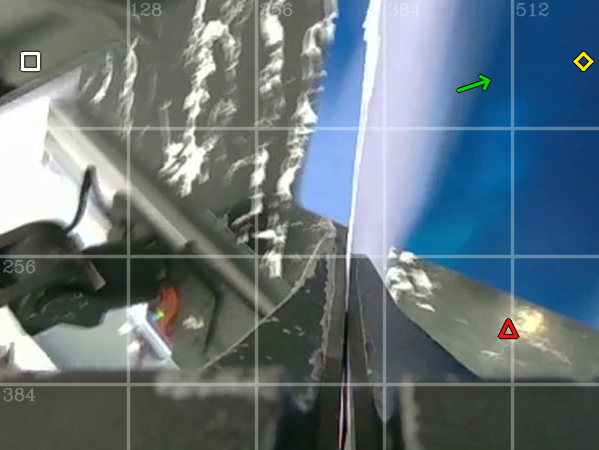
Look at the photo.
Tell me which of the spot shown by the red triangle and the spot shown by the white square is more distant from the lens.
The spot shown by the red triangle, by depth.
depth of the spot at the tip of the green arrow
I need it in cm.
Approximately 34.5 centimeters.
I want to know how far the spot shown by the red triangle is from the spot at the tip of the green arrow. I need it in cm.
~14.0 centimeters
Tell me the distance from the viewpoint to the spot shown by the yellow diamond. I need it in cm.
That's 30.3 centimeters.
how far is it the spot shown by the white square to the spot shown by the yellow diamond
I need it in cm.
Somewhere around 26.2 centimeters.
